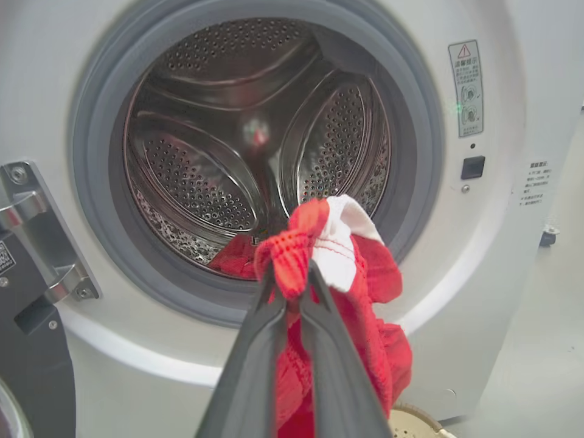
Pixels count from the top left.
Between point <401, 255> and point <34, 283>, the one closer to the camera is point <34, 283>.
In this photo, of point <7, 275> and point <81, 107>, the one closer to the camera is point <7, 275>.
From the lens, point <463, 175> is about 28.2 centimeters away.
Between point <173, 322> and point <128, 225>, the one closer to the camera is point <128, 225>.
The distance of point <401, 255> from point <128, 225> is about 27.4 centimeters.
